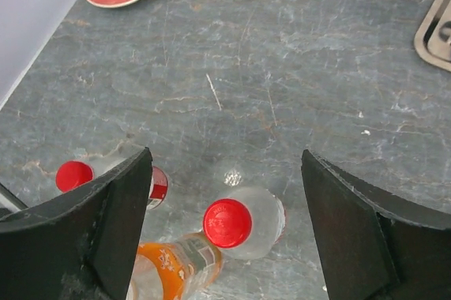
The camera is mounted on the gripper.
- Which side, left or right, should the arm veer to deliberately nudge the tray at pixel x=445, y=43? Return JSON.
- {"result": "right"}
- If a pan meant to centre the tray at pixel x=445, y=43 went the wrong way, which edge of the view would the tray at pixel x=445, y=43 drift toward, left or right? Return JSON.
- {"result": "right"}
